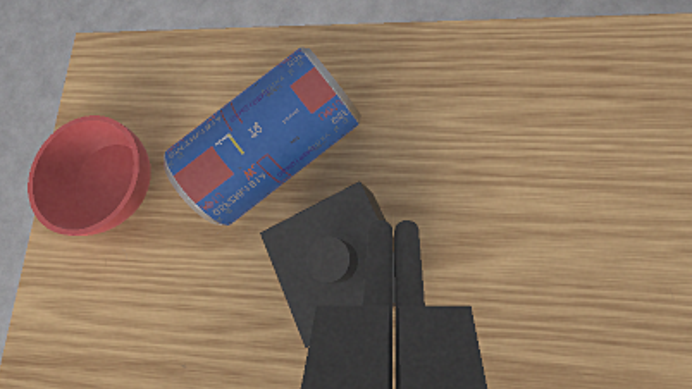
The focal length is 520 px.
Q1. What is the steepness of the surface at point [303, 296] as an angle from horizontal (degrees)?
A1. 0

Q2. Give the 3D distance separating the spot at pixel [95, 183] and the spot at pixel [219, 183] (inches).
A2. 5.7

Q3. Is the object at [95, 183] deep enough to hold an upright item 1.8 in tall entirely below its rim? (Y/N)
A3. N

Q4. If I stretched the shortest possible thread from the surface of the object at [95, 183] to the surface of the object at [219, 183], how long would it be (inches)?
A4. 1.1

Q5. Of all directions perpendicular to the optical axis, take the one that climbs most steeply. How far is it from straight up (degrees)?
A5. 72

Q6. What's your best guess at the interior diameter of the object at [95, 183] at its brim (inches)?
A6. 3.2

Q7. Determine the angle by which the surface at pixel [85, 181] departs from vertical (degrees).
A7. 88

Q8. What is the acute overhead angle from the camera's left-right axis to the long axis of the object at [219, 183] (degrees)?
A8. 36

